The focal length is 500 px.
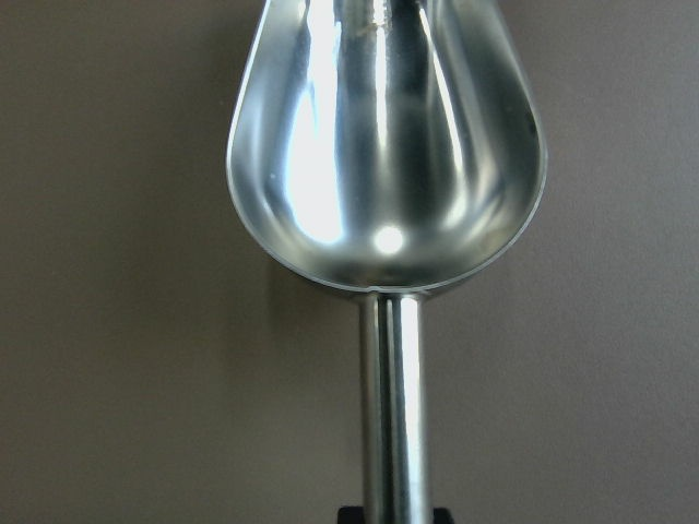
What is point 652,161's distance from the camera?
20.1cm

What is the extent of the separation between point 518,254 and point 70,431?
7.61 inches

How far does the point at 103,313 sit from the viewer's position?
209mm

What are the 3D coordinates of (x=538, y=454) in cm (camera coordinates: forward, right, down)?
(18.9, 7.1, 7.3)

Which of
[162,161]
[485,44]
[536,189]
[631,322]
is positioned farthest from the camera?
[162,161]

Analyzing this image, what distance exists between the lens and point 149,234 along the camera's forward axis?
8.36 inches

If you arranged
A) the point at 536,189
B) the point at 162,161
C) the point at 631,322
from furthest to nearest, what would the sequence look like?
the point at 162,161
the point at 631,322
the point at 536,189

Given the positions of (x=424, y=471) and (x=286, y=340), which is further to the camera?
(x=286, y=340)

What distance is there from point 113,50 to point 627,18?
8.74 inches

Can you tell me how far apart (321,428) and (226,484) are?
4.3cm

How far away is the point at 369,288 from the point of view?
0.111 metres

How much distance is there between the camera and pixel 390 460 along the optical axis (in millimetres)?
99

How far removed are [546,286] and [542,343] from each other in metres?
0.022

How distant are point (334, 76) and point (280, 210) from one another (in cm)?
5.0

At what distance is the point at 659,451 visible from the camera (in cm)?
18.6

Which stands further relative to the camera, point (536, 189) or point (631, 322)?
point (631, 322)

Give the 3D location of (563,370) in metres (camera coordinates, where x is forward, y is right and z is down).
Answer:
(0.193, 0.081, 0.042)

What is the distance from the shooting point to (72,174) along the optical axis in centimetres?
21.9

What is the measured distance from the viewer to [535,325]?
19.6cm

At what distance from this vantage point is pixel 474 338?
7.74 inches

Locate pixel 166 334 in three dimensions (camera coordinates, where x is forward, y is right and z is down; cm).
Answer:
(20.6, -7.5, 3.0)

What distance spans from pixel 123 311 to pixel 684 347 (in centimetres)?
22.1

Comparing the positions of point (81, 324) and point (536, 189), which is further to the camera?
point (81, 324)
